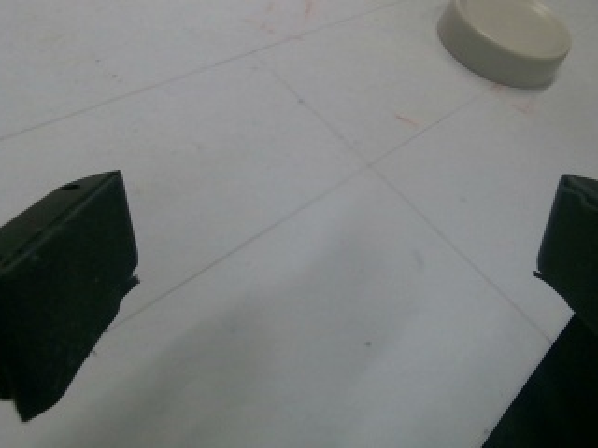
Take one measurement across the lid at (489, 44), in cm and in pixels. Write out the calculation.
Actual span ≈ 8.2 cm
Endpoints: (443, 44), (570, 44)
Span in the image = 570 - 443 = 127 px
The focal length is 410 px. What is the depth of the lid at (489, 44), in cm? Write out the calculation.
Depth = focal length × actual span / span in the image = 410 × 8.2 / 127 = 26.5 cm
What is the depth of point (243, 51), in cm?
21.7
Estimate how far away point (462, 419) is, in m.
0.14
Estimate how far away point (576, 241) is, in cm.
7.6
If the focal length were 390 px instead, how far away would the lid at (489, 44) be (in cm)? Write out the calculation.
Depth = focal length × actual span / span in the image = 390 × 8.2 / 127 = 25.2 cm
